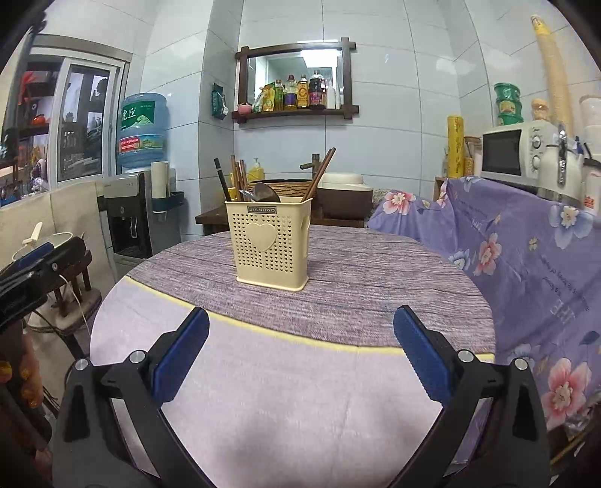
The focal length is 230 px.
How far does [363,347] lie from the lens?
25.9 cm

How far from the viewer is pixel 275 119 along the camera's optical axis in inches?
50.55

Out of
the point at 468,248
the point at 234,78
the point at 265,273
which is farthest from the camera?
the point at 234,78

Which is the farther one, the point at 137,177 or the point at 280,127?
the point at 280,127

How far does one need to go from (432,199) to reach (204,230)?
135.2cm

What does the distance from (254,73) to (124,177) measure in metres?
1.044

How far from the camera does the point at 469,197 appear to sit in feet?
2.685

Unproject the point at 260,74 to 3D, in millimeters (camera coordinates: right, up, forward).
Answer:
(-264, 1103, 1206)

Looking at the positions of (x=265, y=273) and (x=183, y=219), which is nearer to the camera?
(x=265, y=273)

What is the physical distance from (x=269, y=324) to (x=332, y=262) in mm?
245

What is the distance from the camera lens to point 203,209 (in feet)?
3.702

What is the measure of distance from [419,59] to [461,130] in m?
0.581

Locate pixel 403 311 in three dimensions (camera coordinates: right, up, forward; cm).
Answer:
(4.9, -3.3, 10.0)

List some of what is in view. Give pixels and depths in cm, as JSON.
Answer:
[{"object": "round worktop", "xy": [376, 278], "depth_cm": 43.5}]

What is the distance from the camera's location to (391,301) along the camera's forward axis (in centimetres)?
35.3

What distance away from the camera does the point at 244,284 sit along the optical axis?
0.420m

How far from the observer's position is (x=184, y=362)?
0.251ft

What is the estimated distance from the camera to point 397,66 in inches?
40.82
